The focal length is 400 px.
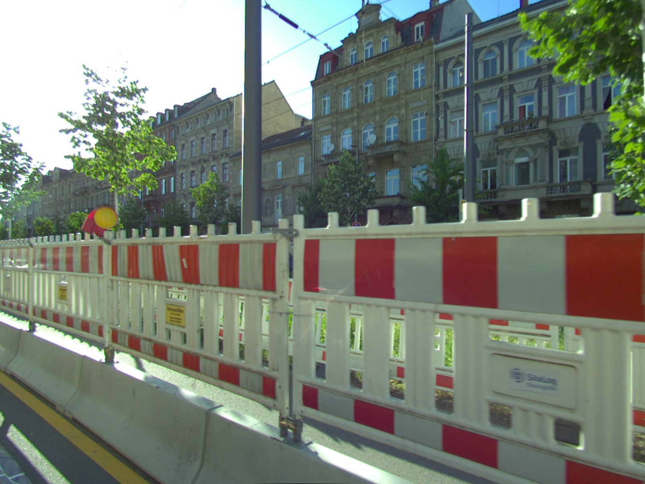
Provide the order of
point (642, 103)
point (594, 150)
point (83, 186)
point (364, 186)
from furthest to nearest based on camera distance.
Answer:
point (83, 186)
point (594, 150)
point (364, 186)
point (642, 103)

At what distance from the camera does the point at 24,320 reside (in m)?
8.48

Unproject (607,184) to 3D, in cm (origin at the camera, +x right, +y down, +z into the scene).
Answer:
(1614, -314, 2368)

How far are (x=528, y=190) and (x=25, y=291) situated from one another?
26.4 meters

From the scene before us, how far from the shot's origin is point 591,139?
79.7ft

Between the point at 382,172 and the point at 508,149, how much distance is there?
9.89 meters

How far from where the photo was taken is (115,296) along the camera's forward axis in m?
8.09

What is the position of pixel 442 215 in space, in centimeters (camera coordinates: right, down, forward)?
(711, -154, 2436)

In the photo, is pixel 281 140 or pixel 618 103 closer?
pixel 281 140

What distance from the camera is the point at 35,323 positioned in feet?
26.5

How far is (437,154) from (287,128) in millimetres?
29929

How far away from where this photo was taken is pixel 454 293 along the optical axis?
11.5 ft

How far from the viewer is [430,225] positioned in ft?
99.3

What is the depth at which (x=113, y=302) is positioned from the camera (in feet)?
29.3

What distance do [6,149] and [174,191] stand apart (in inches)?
1524

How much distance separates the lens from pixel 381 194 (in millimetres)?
17019

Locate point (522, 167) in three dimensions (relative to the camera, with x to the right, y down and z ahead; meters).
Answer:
(12.46, -4.50, 25.81)

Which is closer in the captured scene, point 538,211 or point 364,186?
point 364,186

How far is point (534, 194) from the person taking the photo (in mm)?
25020

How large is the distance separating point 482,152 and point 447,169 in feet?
18.0

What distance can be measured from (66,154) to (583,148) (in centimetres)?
2652

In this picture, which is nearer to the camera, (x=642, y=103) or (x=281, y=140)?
(x=281, y=140)

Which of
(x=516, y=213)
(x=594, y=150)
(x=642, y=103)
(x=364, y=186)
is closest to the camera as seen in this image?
(x=642, y=103)
